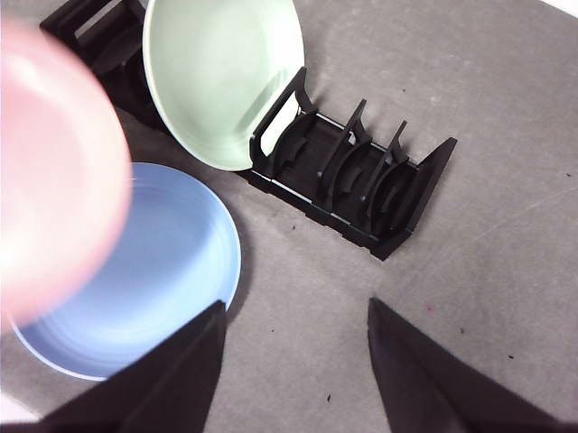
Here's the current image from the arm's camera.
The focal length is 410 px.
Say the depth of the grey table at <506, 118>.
52.8 cm.
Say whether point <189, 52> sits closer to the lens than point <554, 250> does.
Yes.
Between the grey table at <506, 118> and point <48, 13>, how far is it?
58.8 cm.
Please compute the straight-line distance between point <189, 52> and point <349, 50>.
25.6 cm.
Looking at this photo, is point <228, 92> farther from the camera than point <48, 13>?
No.
